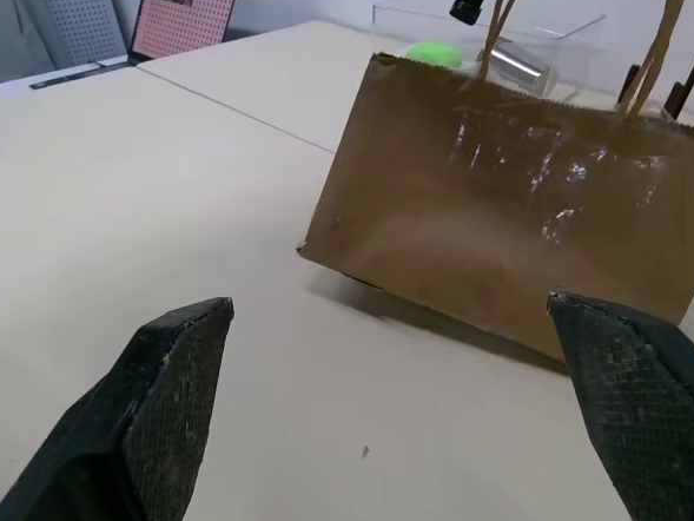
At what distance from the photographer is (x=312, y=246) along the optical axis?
10.68 inches

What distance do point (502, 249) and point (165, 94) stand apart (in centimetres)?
48.6

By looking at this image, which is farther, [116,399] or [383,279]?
[383,279]

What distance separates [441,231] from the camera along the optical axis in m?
0.256

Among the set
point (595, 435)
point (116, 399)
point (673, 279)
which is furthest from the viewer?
point (673, 279)

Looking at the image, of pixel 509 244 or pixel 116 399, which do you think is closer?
pixel 116 399

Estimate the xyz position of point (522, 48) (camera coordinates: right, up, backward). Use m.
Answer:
(0.218, 0.262, -0.575)

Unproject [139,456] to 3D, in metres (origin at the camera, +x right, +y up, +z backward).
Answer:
(-0.027, -0.026, -0.060)

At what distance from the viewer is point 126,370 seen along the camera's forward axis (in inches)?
2.64

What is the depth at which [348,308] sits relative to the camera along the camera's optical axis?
0.286 metres

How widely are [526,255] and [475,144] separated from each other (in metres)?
0.064

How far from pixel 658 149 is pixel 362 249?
154mm

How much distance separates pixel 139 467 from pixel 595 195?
238 mm

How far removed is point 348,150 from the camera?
26.3 centimetres

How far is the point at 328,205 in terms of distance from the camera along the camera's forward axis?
26.8cm

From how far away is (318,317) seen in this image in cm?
28.0

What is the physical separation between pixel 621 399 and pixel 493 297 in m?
0.180

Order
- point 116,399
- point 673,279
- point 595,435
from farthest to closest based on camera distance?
point 673,279 > point 595,435 > point 116,399

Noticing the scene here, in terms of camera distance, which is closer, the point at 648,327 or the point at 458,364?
the point at 648,327

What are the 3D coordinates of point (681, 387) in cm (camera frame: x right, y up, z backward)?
(4.6, -1.7, -6.2)

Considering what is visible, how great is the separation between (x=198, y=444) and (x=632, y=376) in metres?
0.073

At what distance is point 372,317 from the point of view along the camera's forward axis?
0.920ft

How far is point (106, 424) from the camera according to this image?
0.058 meters
